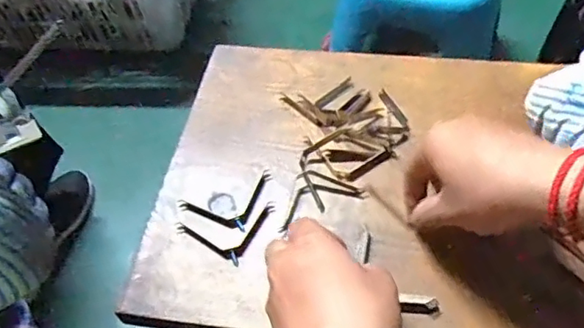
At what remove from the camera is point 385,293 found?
0.335 meters

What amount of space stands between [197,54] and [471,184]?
3.041 feet

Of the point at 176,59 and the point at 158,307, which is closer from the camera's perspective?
the point at 158,307

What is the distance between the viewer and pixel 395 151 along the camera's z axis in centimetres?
48.9

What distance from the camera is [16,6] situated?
3.506 ft

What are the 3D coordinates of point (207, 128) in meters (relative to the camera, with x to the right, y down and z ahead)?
(-0.076, -0.032, 0.517)

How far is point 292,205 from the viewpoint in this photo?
46.2 cm

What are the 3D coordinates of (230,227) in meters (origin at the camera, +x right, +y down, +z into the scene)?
(-0.048, 0.050, 0.452)

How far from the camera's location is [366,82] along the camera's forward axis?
53.7cm

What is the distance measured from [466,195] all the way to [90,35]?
3.052 feet

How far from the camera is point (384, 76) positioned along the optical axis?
539 millimetres

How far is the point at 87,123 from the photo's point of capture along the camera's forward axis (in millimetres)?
975

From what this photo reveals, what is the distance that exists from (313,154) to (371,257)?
10.5cm

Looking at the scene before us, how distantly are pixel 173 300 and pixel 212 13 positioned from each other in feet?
3.027

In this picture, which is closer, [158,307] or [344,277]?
[344,277]

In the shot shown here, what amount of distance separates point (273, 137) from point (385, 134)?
0.321ft

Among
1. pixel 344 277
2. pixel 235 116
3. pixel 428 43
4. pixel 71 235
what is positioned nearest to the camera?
pixel 344 277

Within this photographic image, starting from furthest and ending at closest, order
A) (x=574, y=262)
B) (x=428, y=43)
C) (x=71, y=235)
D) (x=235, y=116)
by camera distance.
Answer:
1. (x=428, y=43)
2. (x=71, y=235)
3. (x=235, y=116)
4. (x=574, y=262)

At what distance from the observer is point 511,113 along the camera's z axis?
0.499 meters

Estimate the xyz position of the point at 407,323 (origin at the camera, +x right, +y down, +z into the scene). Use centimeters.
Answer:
(8.2, 11.2, 40.5)

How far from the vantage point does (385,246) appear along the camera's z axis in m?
0.437

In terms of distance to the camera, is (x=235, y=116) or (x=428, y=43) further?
(x=428, y=43)

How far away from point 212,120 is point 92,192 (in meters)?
0.515
